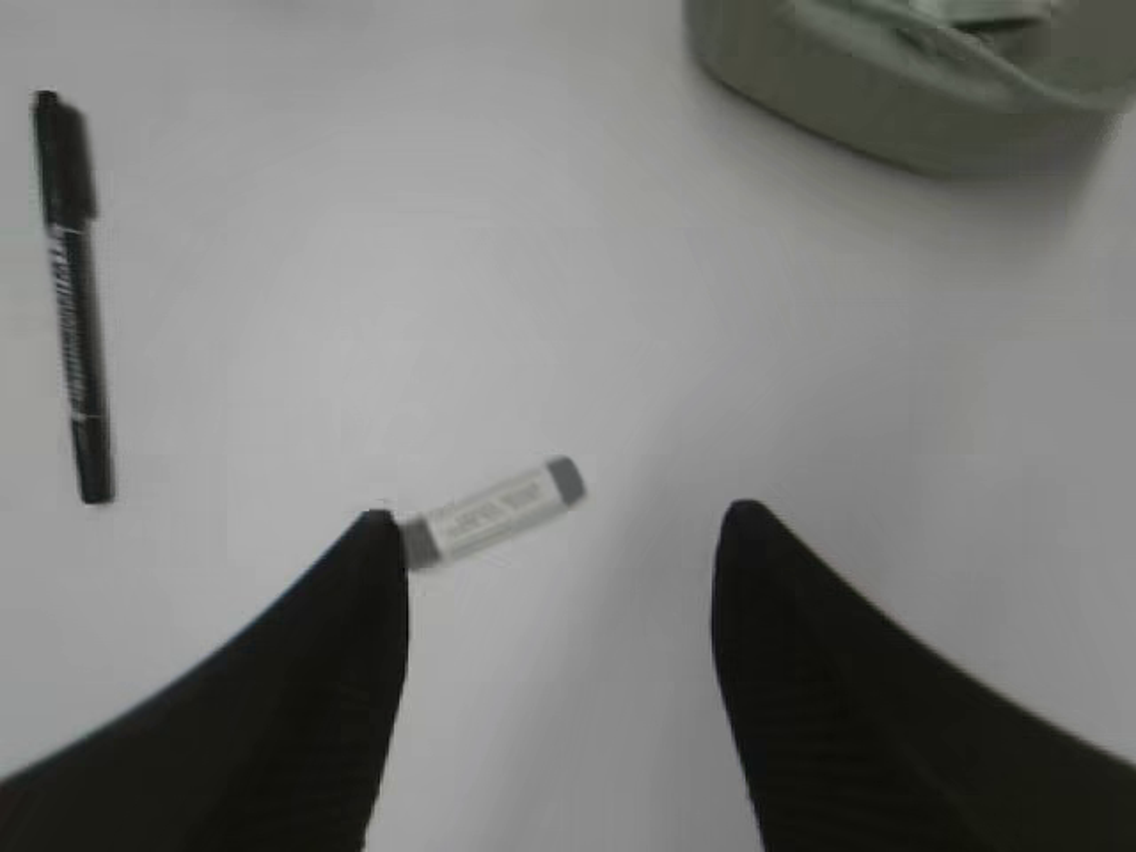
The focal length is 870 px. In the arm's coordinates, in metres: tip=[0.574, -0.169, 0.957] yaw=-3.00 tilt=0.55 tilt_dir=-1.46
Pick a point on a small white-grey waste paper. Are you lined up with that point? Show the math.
Small white-grey waste paper: at (455, 531)
Going straight down, the gripper lands at: (544, 531)
Error right in the picture ≈ -0.029 m
Error up in the picture ≈ 0.001 m
Picture right, in the arm's axes = (cos(yaw), sin(yaw)) = (cos(-3.00), sin(-3.00)) = (-0.990, -0.141)
Picture up, in the arm's axes = (-sin(yaw), cos(yaw)) = (0.141, -0.990)
Move = error right * picture right + error up * picture up = -0.029 * (-0.990, -0.141) + 0.001 * (0.141, -0.990) = (0.029, 0.003) m
New position = tip + move = (0.574, -0.169) + (0.029, 0.003) = (0.603, -0.166) m
Distance to move = sqrt(0.029^2 + 0.003^2) = 0.029 m
Lined up (within 0.02 m)? 0.029 >= 0.02, so no
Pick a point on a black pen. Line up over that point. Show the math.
Black pen: at (64, 167)
Going straight down, the gripper lands at: (544, 531)
Error right in the picture ≈ -0.158 m
Error up in the picture ≈ 0.123 m
Picture right, in the arm's axes = (cos(yaw), sin(yaw)) = (cos(-3.00), sin(-3.00)) = (-0.990, -0.141)
Picture up, in the arm's axes = (-sin(yaw), cos(yaw)) = (0.141, -0.990)
Move = error right * picture right + error up * picture up = -0.158 * (-0.990, -0.141) + 0.123 * (0.141, -0.990) = (0.174, -0.099) m
New position = tip + move = (0.574, -0.169) + (0.174, -0.099) = (0.748, -0.268) m
Distance to move = sqrt(0.174^2 + (-0.099)^2) = 0.200 m
Lined up before the move (within 0.02 m)? 0.200 >= 0.02, so no
